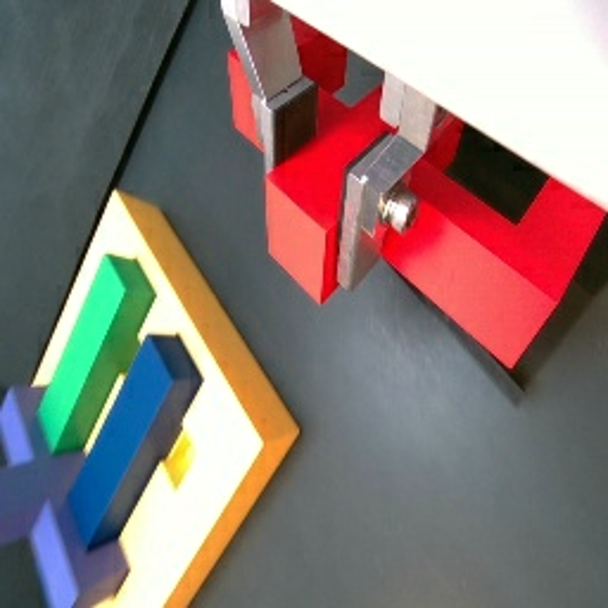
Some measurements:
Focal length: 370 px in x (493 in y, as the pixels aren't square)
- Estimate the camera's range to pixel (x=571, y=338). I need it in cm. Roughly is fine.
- 21 cm
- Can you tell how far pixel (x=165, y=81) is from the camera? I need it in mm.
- 395 mm
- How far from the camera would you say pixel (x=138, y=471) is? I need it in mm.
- 277 mm
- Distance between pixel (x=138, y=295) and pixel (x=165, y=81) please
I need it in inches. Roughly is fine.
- 8 in
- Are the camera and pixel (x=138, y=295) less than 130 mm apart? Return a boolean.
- false
